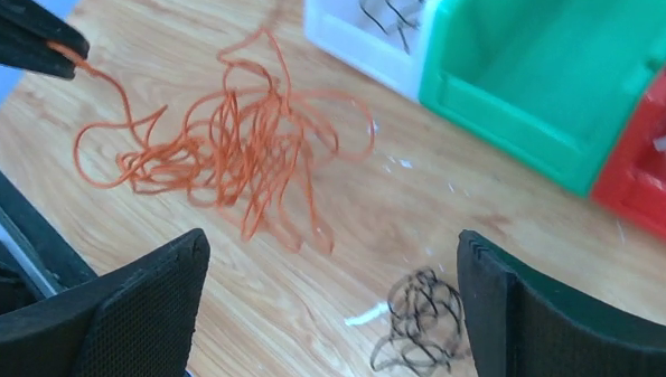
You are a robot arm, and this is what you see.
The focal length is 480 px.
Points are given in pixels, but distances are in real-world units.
[request] Estimate the distance that separates the spot at pixel column 429, row 17 and the spot at pixel column 91, row 375.
[reply] ~262 mm
[request] Estimate the distance that separates the spot at pixel column 242, row 207 and the spot at pixel column 171, row 309.
[reply] ~273 mm
[request] Estimate the distance that separates the spot at pixel column 57, row 151 and the spot at pixel column 284, row 150.
[reply] ~288 mm
[request] Check: the spot at pixel column 284, row 150 nearer than 170 mm to camera? Answer yes or no.
[reply] No.
[request] Range to the spot at pixel column 365, row 157?
[reply] Approximately 358 mm.
[request] How far is the spot at pixel column 242, row 207 from where the picture was taken?
[reply] Somewhere near 390 mm.
[request] which of the spot at pixel column 171, row 309 and the spot at pixel column 429, row 17 does the camera see from farther away
[reply] It's the spot at pixel column 429, row 17.
[request] is the spot at pixel column 91, row 375 closer than 50 mm to the camera
Answer yes or no.
[reply] No.
